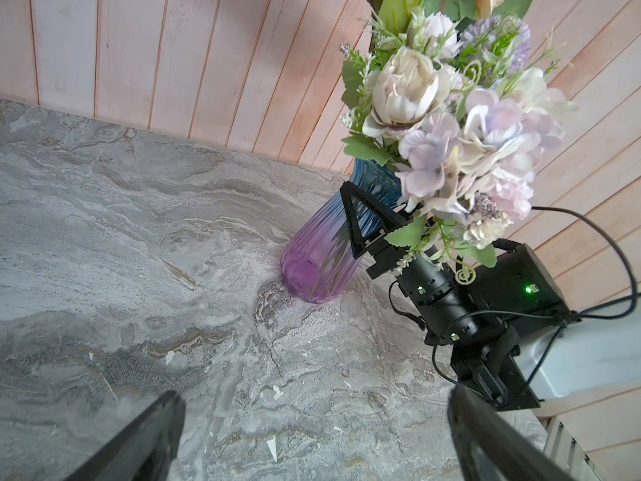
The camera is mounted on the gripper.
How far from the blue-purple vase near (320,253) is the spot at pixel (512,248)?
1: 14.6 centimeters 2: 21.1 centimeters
2
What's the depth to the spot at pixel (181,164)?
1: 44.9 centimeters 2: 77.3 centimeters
1
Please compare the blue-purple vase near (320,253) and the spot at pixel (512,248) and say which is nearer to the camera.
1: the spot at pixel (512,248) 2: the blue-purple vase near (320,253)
1
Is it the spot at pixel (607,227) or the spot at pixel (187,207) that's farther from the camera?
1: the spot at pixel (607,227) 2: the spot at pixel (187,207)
1
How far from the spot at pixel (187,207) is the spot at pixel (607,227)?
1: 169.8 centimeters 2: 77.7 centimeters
2
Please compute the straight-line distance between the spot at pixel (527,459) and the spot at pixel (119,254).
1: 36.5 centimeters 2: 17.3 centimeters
1
